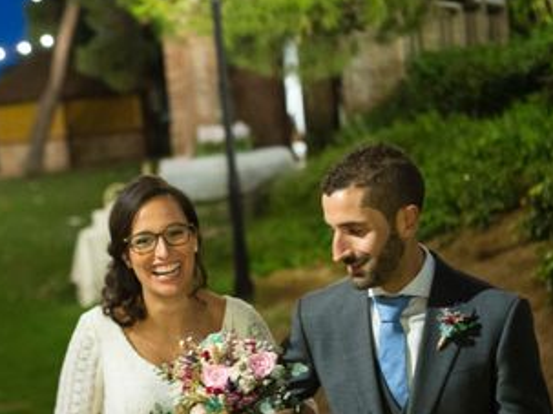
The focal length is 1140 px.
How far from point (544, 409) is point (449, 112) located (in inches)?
355

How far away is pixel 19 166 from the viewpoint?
42.2m

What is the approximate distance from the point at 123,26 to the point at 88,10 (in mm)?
1905

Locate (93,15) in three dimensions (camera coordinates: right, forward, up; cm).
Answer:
(-556, 3485, 583)

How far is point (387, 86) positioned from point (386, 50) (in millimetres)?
526

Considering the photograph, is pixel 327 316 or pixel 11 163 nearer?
pixel 327 316

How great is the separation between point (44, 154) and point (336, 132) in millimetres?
28302

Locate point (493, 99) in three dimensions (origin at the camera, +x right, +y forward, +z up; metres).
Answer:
(1.94, 10.62, 0.96)

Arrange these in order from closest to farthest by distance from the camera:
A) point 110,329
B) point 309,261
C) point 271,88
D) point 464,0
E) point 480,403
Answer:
point 480,403
point 110,329
point 464,0
point 309,261
point 271,88

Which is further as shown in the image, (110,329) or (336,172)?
(110,329)

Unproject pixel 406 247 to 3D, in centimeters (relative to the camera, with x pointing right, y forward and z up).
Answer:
(32, 290, -10)

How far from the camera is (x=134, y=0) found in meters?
13.9

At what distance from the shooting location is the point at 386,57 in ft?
41.8

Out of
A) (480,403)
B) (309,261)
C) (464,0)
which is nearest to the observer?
(480,403)

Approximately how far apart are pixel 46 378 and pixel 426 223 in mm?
3673

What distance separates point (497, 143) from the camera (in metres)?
10.1

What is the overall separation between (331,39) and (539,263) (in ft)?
12.5

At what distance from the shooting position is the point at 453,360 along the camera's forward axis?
282 cm

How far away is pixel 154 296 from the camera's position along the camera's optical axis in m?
3.52

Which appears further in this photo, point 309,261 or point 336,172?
point 309,261

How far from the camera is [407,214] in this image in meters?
2.89

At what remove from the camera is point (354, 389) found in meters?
2.93

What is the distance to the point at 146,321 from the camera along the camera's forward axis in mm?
3565
